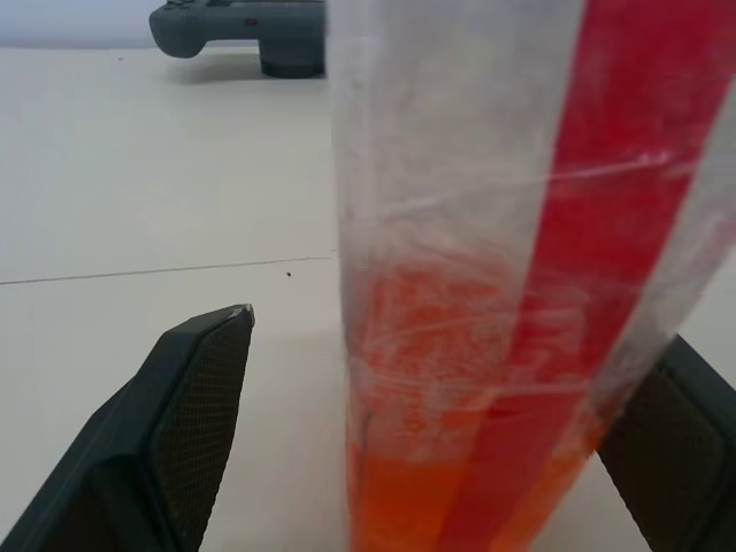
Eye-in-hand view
Question: which is deeper the spot at (x=106, y=274) or the spot at (x=671, y=381)
Answer: The spot at (x=106, y=274).

Question: which is deeper the spot at (x=158, y=523) or the spot at (x=198, y=44)
Answer: The spot at (x=198, y=44).

Question: which is deeper the spot at (x=113, y=288) or the spot at (x=198, y=355)
Answer: The spot at (x=113, y=288).

Question: How far away does the spot at (x=169, y=332) sit from the point where this was shot? Answer in cm.
Answer: 7.7cm.

